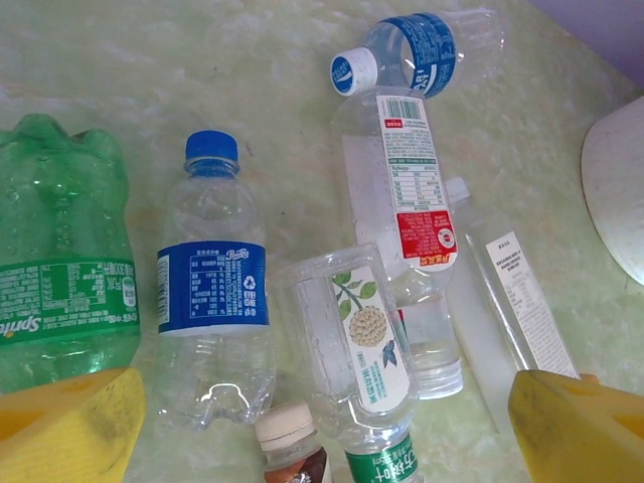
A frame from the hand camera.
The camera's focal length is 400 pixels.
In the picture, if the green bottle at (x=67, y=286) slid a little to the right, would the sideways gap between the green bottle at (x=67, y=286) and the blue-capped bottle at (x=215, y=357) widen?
no

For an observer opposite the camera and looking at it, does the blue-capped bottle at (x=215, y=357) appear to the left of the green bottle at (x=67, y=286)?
yes

